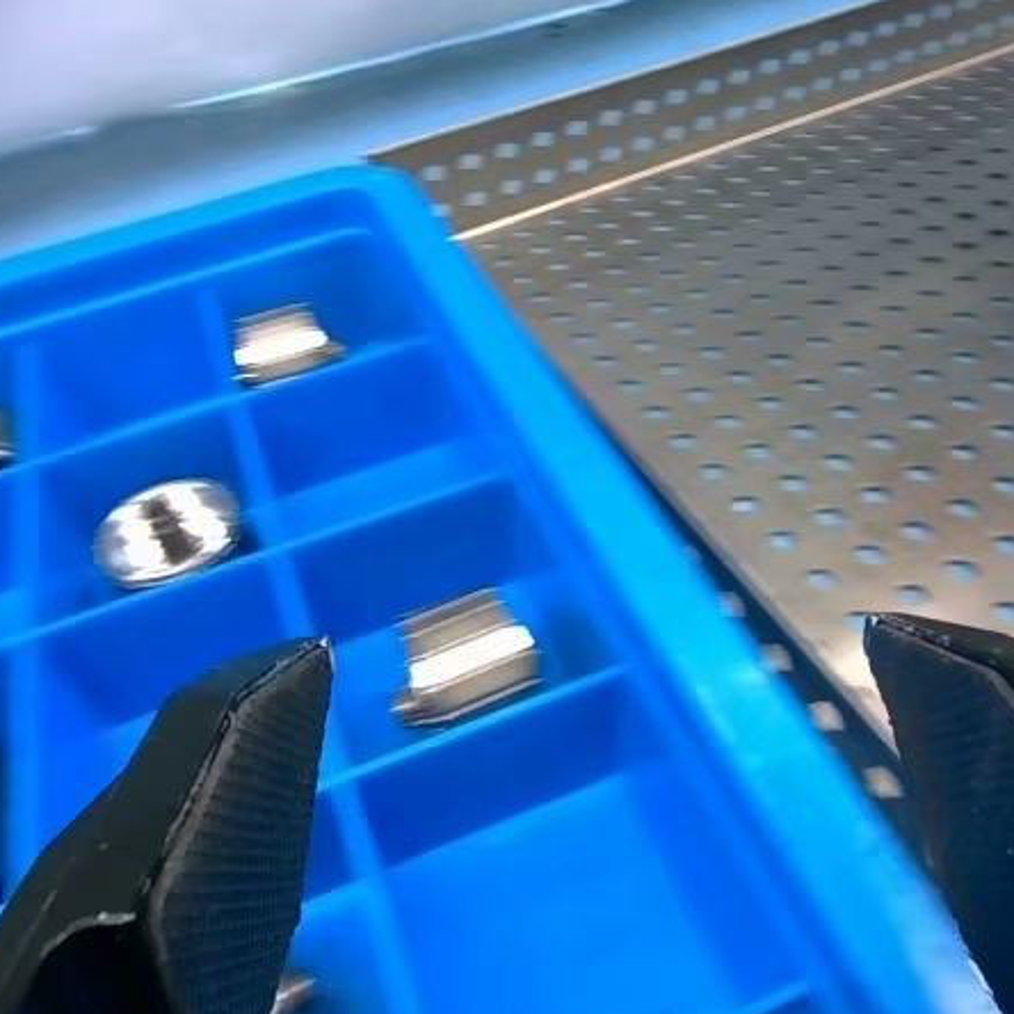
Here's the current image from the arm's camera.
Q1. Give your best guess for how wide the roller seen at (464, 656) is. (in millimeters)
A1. ~23 mm

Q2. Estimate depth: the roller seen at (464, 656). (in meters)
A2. ~0.160 m

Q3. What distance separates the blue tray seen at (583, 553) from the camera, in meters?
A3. ~0.158 m

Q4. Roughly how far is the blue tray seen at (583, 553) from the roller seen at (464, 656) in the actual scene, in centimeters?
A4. ~2.8 cm

